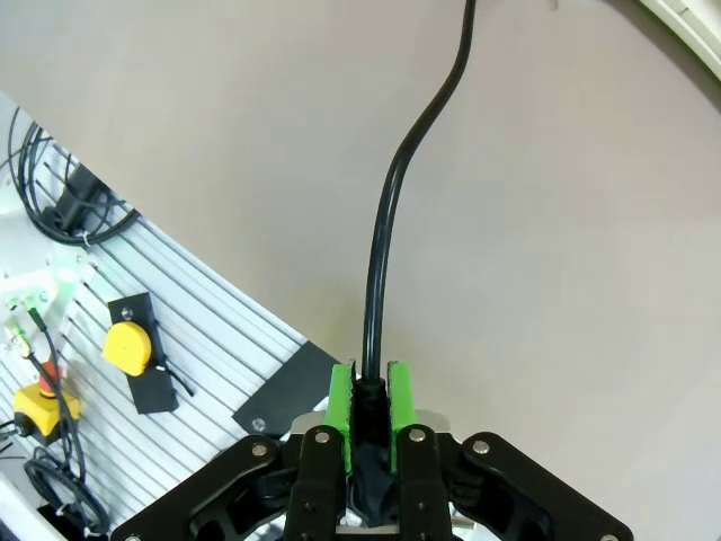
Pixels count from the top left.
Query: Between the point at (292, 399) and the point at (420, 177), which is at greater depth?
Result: the point at (292, 399)
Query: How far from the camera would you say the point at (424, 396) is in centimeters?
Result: 30 centimeters
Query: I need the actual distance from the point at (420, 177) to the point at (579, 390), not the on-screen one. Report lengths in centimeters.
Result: 22 centimeters
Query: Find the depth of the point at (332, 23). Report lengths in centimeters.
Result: 28 centimeters
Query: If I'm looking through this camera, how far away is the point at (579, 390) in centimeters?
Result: 30 centimeters
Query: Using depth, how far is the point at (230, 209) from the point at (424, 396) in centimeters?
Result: 20 centimeters
